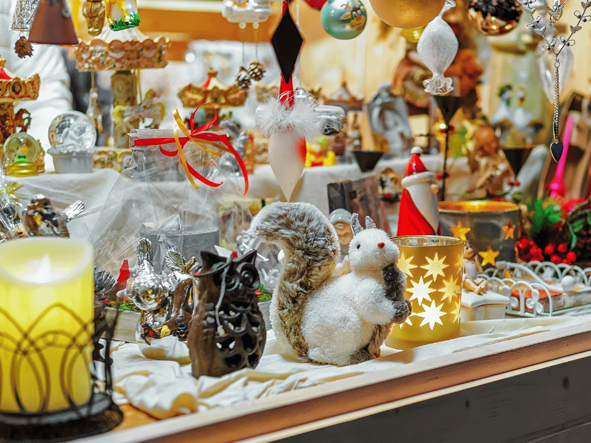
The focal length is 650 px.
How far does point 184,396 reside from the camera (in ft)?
2.38

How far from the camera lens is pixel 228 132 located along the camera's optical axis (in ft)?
5.57

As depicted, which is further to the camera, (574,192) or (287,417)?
(574,192)

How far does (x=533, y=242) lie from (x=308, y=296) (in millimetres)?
703

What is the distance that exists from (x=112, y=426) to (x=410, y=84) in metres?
1.80

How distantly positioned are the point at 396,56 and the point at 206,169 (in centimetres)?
151

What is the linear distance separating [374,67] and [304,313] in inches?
74.6

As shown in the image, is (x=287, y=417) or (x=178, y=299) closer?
(x=287, y=417)

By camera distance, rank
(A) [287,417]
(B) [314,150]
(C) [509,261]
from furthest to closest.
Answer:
(B) [314,150] > (C) [509,261] > (A) [287,417]

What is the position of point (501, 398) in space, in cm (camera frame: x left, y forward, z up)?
(-27, 87, -24)

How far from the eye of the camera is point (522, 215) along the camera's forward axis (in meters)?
1.50

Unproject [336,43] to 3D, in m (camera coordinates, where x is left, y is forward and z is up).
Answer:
(-0.17, 2.75, 0.75)

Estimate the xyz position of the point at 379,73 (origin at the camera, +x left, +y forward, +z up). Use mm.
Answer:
(-333, 2572, 586)

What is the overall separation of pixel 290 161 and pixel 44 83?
1123 mm

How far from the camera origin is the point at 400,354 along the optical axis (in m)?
0.91

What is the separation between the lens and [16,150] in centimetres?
136

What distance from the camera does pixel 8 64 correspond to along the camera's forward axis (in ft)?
5.77

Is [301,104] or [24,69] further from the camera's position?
[24,69]

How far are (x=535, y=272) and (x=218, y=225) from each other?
0.64 m

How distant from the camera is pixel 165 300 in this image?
907 millimetres

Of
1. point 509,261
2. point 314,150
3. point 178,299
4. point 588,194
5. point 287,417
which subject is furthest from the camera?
point 588,194

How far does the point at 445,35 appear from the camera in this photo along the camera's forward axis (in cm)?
124

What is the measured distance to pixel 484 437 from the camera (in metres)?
0.87
